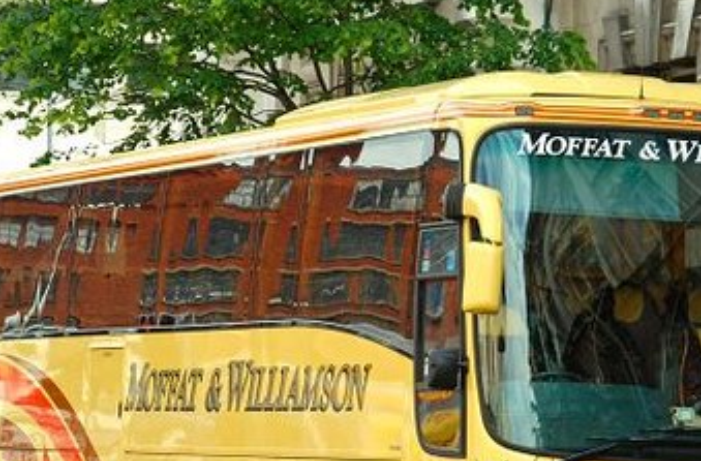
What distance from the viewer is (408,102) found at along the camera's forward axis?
21481 millimetres

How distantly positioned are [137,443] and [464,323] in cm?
562

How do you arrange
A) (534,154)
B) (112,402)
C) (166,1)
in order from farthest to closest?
1. (166,1)
2. (112,402)
3. (534,154)

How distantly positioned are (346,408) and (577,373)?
6.86ft

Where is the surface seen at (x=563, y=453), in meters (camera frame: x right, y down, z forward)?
(1.17, 1.23, 19.84)

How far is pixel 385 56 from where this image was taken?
101ft

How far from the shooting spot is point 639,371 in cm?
2003

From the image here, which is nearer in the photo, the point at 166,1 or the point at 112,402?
the point at 112,402

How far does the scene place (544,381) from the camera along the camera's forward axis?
65.5ft

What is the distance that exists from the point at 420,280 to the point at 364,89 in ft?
42.4

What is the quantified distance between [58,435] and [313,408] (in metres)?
5.07

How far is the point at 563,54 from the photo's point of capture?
3138 centimetres

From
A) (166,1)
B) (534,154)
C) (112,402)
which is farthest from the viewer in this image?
(166,1)

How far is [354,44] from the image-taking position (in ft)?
101

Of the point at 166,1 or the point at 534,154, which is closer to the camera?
the point at 534,154

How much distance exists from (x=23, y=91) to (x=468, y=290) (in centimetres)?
1393

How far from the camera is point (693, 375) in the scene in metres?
20.1

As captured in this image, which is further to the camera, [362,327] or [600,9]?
[600,9]

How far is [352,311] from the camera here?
21529 mm

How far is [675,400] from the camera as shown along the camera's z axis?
20.1m

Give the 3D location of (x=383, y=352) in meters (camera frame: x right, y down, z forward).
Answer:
(0.19, 0.71, 21.07)

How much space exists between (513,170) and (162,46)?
11.8m

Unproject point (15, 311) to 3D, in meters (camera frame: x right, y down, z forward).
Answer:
(-2.57, 0.62, 27.78)
